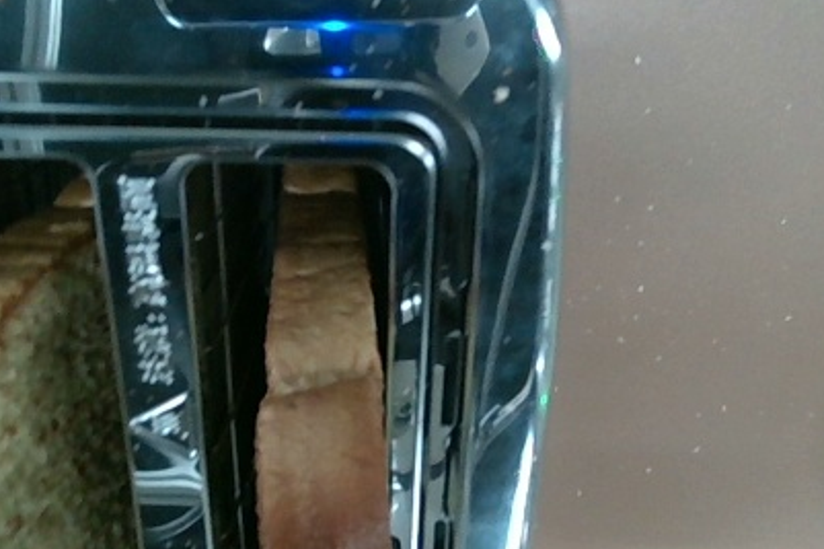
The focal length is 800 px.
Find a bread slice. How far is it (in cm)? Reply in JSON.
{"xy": [321, 445], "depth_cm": 12.1}
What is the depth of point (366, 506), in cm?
12.0
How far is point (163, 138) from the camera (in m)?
0.13
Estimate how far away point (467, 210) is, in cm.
14.1
